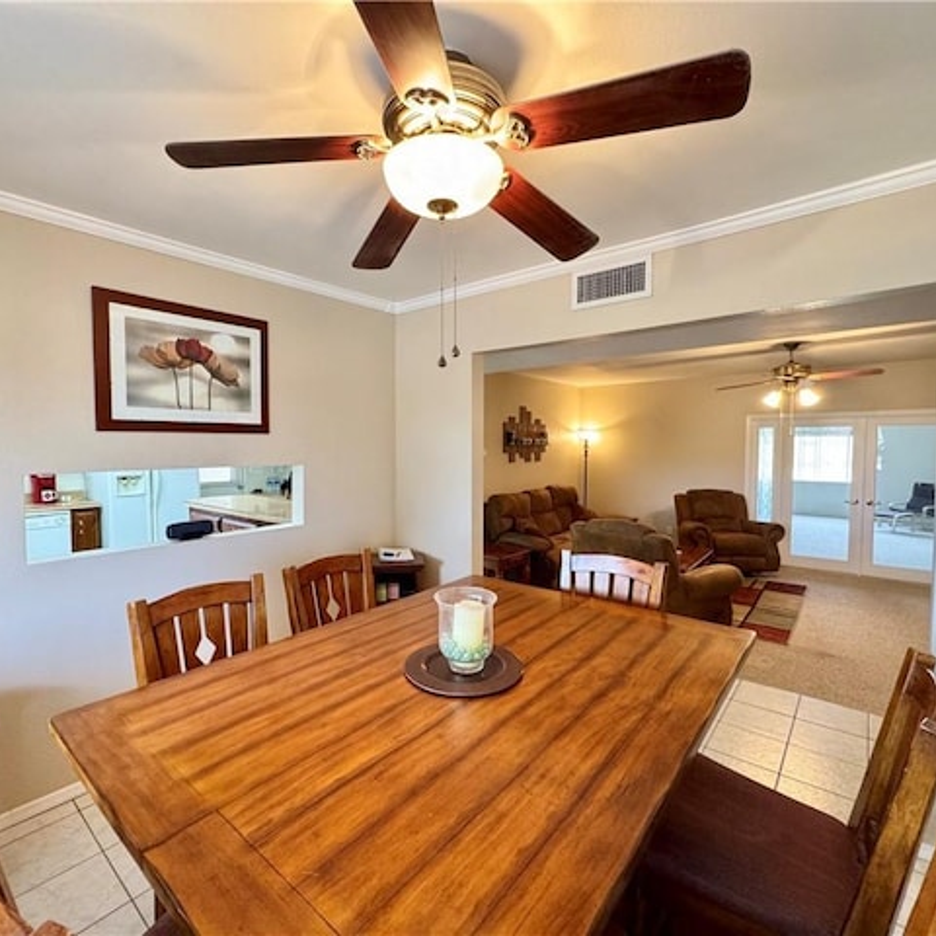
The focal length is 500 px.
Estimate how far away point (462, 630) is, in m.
1.339
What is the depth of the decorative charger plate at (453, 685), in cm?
135.3
